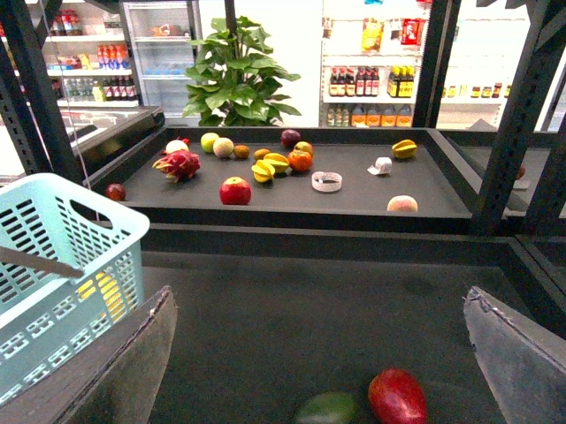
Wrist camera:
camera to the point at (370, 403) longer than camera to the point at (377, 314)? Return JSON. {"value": false}
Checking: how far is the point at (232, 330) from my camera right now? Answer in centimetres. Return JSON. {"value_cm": 66}
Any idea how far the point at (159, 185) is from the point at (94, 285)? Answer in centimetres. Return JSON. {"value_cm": 80}
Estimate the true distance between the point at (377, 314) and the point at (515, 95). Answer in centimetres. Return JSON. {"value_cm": 51}
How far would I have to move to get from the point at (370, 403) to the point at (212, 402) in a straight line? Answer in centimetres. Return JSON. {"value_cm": 24}
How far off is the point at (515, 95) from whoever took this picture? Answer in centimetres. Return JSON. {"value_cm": 68}
